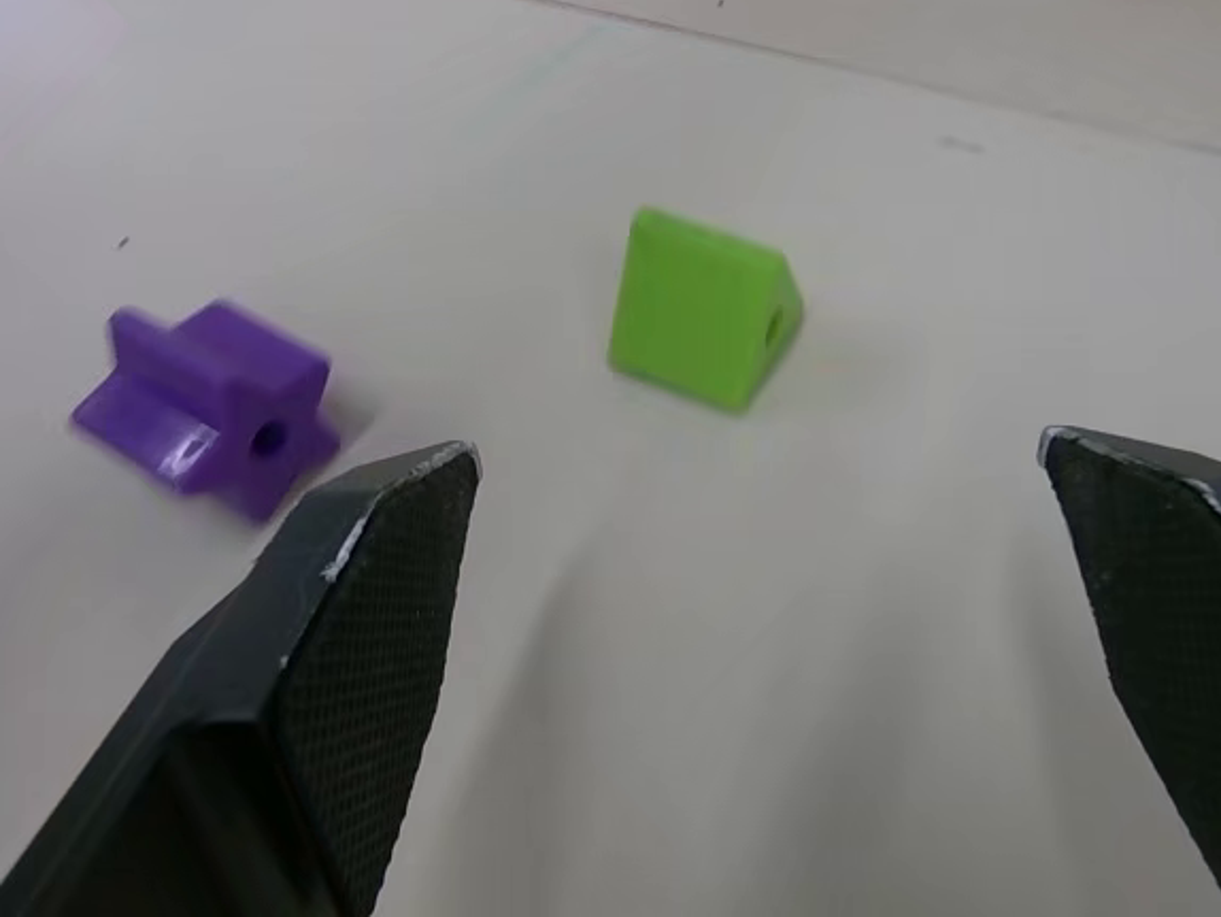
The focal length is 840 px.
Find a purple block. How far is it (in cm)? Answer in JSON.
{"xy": [209, 401], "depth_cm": 13.9}
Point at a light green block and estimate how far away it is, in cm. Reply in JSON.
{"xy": [711, 309], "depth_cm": 16.0}
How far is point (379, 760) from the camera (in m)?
0.071
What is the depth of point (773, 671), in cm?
13.2
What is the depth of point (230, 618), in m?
0.062
